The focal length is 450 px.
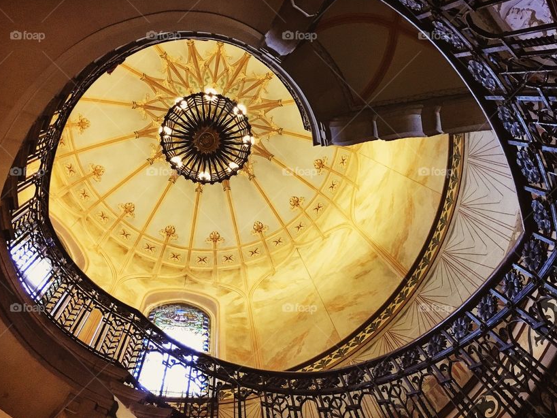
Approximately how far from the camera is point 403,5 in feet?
14.1

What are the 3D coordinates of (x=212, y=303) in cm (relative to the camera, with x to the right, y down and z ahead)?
(-197, 283, 1352)

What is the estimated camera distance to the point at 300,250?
568 inches

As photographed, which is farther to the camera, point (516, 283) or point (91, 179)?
point (91, 179)

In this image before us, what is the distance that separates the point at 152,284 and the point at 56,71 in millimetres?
9526

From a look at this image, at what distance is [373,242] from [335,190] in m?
2.62

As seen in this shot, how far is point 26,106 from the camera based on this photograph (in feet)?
16.3

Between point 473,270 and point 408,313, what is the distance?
72.7 inches

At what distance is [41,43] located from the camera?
15.7 ft

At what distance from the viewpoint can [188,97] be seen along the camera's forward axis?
13176mm

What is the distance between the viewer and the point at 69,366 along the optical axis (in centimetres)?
536

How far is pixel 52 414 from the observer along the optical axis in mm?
4856

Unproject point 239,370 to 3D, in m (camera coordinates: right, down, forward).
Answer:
(-0.58, 2.37, 6.66)

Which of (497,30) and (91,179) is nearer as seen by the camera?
(497,30)

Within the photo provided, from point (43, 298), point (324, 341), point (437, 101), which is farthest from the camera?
point (324, 341)

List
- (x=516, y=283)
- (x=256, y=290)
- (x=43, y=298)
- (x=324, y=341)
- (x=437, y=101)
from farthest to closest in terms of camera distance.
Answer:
(x=256, y=290), (x=324, y=341), (x=437, y=101), (x=43, y=298), (x=516, y=283)

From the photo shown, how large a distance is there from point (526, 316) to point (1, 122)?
18.8ft

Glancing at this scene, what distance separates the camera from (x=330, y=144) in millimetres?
7080

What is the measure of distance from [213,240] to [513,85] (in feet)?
41.0

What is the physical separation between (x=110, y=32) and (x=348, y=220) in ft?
32.0

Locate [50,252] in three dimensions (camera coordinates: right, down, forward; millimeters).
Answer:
(-3398, 646, 6812)

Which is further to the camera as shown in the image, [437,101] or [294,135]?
[294,135]

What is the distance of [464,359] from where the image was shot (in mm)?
4812
